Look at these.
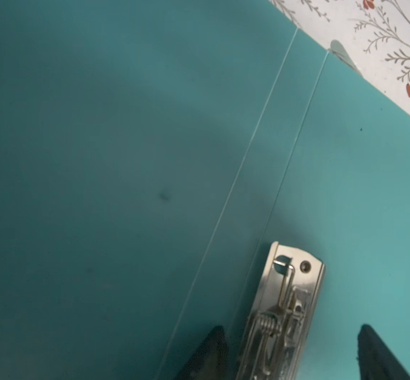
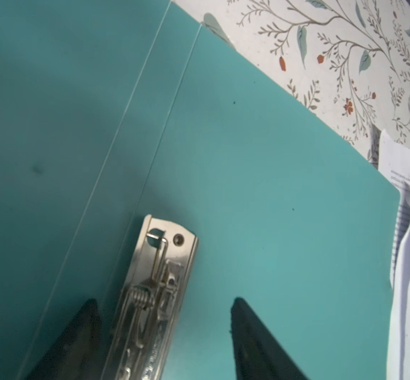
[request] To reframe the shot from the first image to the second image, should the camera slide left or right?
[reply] Right
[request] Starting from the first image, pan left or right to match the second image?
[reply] Right
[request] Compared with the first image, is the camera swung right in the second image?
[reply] Yes
